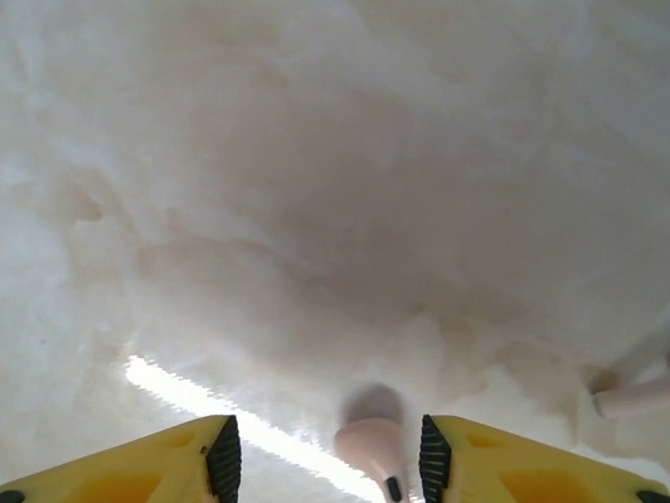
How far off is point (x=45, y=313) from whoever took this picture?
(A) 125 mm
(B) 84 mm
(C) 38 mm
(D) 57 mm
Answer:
(A)
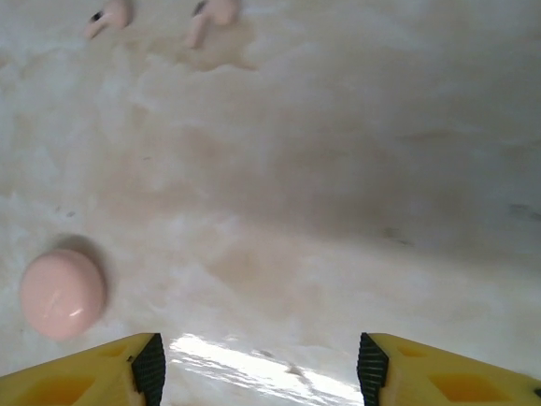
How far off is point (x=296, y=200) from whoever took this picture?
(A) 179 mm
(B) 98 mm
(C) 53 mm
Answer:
(A)
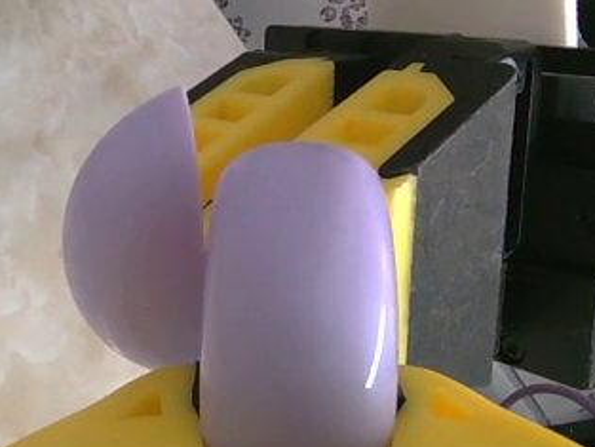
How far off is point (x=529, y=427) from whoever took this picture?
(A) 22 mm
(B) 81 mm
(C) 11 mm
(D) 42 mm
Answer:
(B)
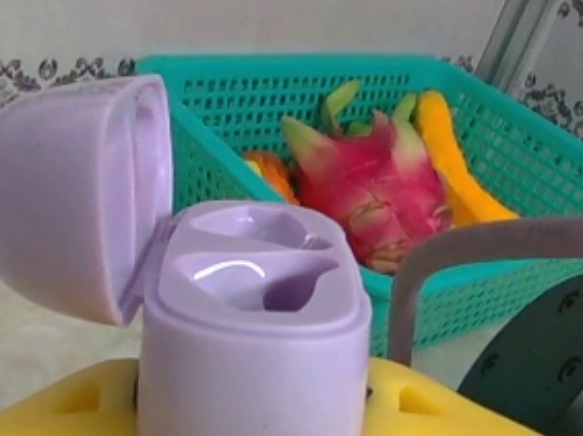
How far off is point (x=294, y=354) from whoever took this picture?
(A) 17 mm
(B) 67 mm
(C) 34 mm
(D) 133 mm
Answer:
(B)
